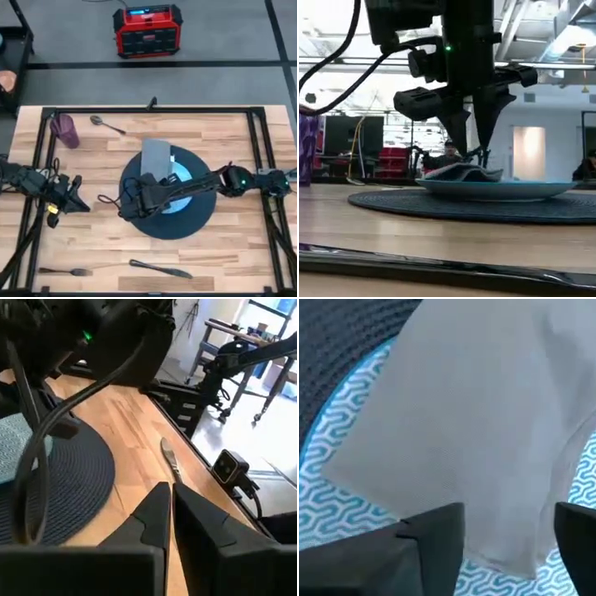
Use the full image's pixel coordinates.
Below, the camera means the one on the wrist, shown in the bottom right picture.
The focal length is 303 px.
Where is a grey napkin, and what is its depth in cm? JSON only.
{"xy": [495, 419], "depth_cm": 15.1}
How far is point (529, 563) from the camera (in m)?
0.161
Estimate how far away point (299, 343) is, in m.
0.141
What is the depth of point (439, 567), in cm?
7.2
